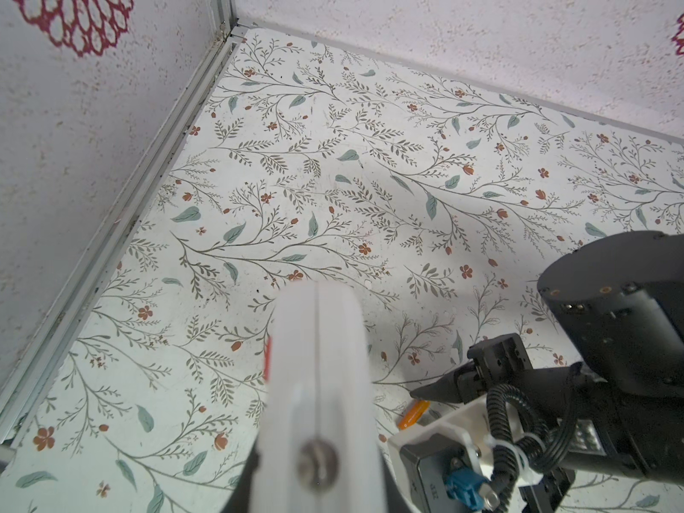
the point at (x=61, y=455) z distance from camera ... 0.233 meters
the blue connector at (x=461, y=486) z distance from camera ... 0.163 meters
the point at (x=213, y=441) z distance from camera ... 0.258 meters
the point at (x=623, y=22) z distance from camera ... 0.449 meters
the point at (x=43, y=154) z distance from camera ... 0.265 meters
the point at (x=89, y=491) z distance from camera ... 0.228 meters
